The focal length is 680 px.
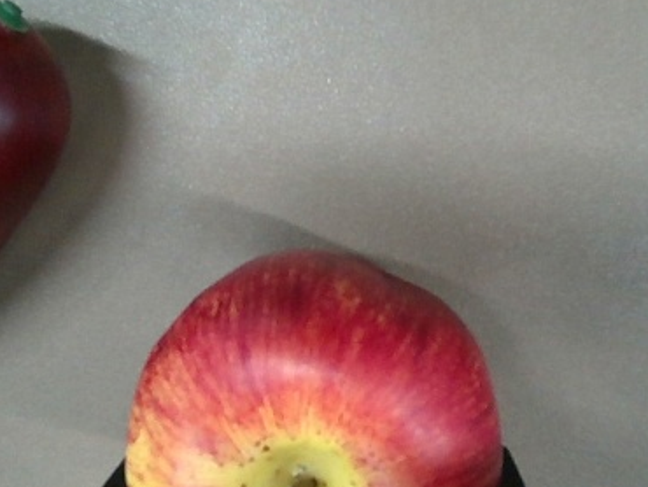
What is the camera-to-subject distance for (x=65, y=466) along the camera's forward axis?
7.66 inches

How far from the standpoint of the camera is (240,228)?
0.178 metres

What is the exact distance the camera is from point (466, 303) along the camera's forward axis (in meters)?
0.173

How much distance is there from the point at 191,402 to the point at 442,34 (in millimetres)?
105

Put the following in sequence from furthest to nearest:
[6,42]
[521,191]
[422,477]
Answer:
[521,191] > [6,42] > [422,477]

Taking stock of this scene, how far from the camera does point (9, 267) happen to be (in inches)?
7.40

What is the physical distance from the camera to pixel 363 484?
0.377 feet

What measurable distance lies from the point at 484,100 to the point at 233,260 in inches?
2.98

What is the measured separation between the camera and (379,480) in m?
0.115

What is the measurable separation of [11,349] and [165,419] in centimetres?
9.3

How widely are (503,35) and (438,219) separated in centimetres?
4.8

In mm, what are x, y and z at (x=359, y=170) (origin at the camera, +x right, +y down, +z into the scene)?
(9, -18, 171)

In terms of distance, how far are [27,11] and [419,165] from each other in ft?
0.353

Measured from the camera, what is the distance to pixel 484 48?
0.163m

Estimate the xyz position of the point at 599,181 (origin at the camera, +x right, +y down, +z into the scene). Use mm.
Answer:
(68, -15, 164)

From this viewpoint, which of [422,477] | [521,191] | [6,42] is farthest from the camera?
[521,191]

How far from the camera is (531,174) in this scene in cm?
16.6

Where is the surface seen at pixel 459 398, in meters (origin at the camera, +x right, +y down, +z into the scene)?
(0.024, 0.027, 0.119)

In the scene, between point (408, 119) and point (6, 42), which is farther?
point (408, 119)

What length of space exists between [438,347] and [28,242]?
121mm

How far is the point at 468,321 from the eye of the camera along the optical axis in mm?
173

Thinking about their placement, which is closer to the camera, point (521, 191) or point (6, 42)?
point (6, 42)
